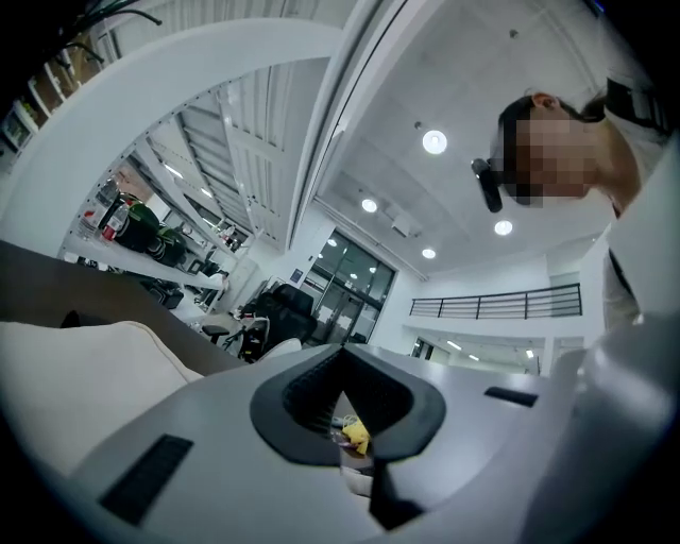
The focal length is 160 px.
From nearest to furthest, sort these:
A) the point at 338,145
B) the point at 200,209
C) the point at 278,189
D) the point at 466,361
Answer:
the point at 278,189 < the point at 338,145 < the point at 200,209 < the point at 466,361

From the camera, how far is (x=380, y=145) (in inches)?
159.96

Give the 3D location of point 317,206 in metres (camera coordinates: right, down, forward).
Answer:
(-0.938, -2.386, 6.151)

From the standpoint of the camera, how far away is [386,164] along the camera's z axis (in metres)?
4.53

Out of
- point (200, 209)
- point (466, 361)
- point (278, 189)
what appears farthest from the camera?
point (466, 361)

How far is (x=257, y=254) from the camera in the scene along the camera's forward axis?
199.06 inches

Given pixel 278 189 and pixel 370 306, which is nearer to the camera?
pixel 278 189

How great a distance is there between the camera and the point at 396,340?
5.99 m

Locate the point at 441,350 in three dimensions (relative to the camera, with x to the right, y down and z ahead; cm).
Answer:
(468.5, 391.4, 622.1)

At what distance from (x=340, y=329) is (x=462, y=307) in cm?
441.2

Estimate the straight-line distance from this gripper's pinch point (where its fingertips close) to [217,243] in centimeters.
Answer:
163.7

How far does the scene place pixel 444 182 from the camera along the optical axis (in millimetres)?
4017

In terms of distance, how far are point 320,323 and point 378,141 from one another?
6284 mm

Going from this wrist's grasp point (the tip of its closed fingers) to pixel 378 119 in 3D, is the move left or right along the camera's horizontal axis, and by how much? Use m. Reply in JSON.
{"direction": "right", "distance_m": 1.035}

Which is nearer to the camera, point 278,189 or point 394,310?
point 278,189

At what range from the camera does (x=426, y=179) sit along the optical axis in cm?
425.9

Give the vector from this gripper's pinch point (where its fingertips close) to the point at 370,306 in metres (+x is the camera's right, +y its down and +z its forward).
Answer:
(1.201, 1.596, 6.236)

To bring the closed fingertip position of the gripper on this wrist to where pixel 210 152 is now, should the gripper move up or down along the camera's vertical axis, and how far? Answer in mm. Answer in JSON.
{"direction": "up", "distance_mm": 880}

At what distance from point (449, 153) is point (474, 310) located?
4731 mm

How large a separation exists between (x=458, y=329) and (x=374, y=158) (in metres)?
6.11

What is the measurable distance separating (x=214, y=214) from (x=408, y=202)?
22.595 ft

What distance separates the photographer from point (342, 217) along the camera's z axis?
600.2 cm

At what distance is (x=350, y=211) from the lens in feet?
20.77

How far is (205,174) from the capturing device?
1136 millimetres

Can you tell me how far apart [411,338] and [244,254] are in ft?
22.72

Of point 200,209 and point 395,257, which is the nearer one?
point 200,209

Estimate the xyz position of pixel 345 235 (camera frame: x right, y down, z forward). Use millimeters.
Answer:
(216, -1275, 6521)
